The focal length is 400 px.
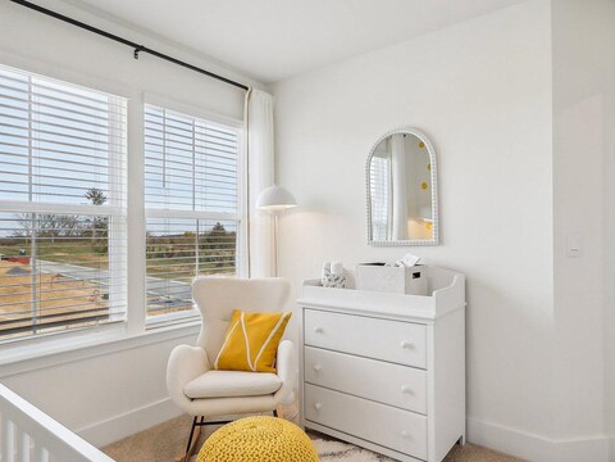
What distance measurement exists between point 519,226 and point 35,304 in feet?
8.74

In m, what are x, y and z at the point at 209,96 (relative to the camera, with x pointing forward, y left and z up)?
(2.98, 0.73, 1.00)

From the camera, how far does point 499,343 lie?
222 centimetres

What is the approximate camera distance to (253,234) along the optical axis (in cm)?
321

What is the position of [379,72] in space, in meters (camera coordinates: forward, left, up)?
(2.74, -0.51, 1.10)

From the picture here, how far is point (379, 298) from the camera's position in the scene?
85.6 inches

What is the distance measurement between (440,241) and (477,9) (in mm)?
1362

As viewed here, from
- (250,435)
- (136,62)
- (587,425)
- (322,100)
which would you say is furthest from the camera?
(322,100)

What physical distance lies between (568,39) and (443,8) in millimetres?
681

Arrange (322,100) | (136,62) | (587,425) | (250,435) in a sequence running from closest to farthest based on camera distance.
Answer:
1. (250,435)
2. (587,425)
3. (136,62)
4. (322,100)

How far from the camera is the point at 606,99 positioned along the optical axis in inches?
80.6

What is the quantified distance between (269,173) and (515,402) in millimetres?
2348

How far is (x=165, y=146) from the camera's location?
2764 mm

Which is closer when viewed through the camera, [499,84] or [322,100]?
[499,84]

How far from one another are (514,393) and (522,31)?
2.00m

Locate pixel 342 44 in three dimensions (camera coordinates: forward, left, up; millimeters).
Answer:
(2701, -244, 1275)

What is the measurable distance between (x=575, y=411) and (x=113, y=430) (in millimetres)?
2578

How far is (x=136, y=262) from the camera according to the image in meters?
2.55

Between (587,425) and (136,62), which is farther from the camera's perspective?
(136,62)

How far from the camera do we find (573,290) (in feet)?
6.70

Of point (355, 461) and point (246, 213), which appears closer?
point (355, 461)

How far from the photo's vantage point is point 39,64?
2164mm

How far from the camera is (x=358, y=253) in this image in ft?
9.39
